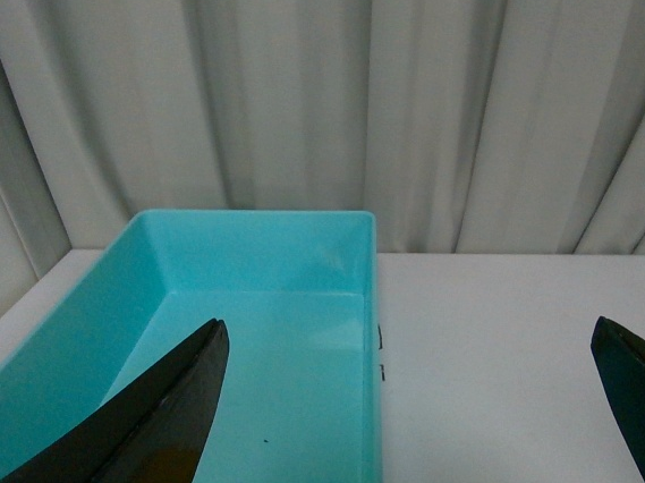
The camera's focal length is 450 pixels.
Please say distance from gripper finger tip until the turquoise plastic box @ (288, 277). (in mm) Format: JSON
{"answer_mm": 408}
